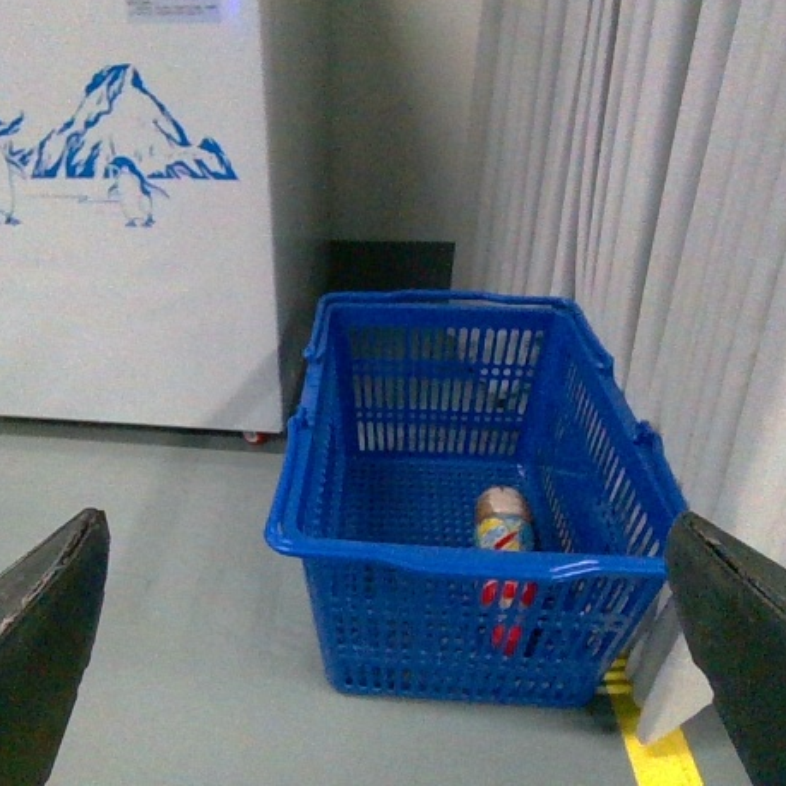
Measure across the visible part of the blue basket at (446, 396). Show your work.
Real size: about 29.9 cm
Opposite edges: (279, 483), (681, 511)
Size in the image = sqrt((681 - 279)^2 + (511 - 483)^2) = 403 px
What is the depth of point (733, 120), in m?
0.449
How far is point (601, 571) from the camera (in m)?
0.444
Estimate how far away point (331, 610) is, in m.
0.565
